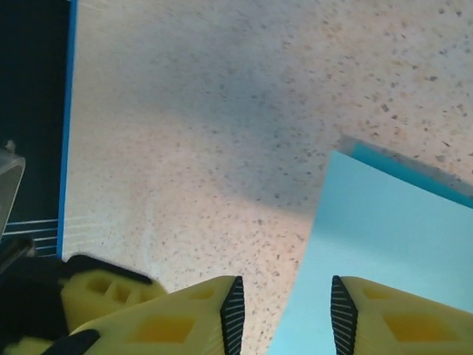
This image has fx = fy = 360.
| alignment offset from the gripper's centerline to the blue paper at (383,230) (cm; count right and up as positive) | (5.2, -4.5) |
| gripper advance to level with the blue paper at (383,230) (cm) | 8.7 |
